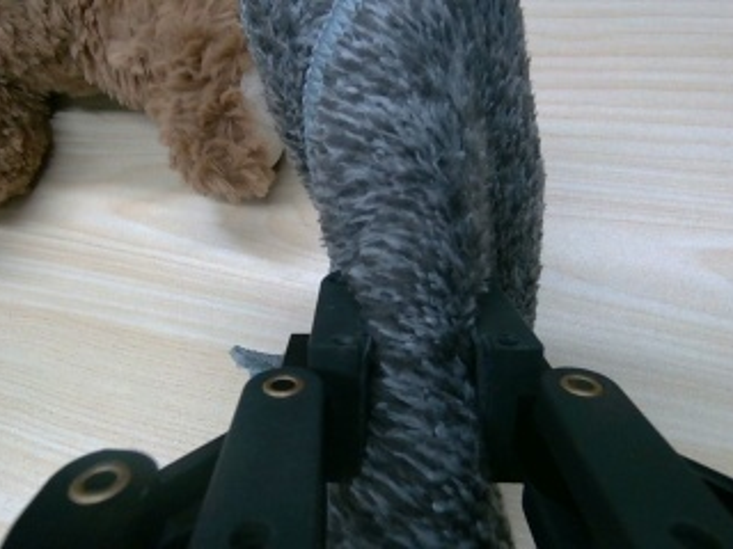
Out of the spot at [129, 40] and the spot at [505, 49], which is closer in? spot at [505, 49]
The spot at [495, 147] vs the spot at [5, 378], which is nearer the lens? spot at [495, 147]
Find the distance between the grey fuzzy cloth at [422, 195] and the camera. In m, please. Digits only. 0.081
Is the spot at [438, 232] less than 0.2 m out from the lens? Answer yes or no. yes
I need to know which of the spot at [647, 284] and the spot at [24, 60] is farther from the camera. spot at [24, 60]
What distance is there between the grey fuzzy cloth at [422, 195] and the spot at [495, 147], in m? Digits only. 0.022
